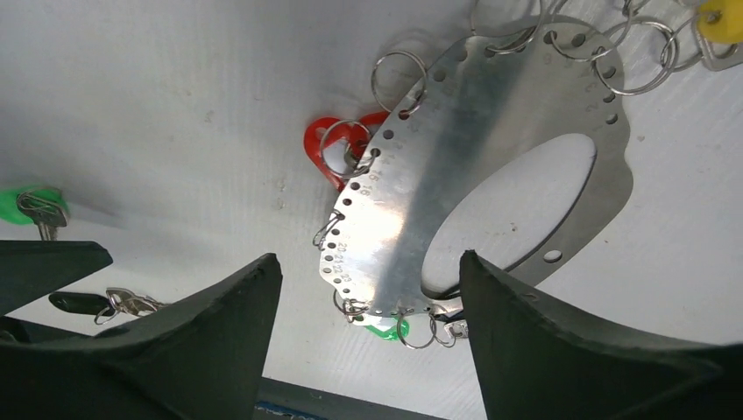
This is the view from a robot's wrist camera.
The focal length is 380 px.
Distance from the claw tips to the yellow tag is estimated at 13.7 centimetres.
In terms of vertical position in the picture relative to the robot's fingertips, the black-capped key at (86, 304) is further down.
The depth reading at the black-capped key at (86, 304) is 26.3 centimetres.
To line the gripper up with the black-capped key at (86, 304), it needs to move 19.9 centimetres left.
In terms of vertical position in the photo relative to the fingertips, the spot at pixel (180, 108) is further up.
